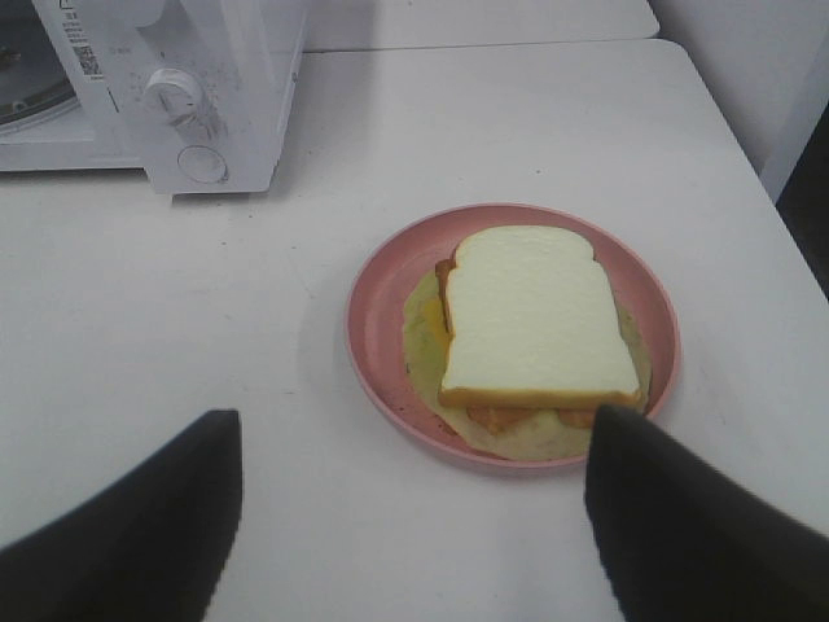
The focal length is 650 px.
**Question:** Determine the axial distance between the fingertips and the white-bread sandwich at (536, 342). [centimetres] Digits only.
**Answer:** 23.7

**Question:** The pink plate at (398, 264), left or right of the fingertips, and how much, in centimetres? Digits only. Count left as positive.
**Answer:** 0.4

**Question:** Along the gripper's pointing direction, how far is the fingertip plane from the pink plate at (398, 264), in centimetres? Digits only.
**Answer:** 34.3

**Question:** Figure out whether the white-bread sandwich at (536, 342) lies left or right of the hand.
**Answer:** right

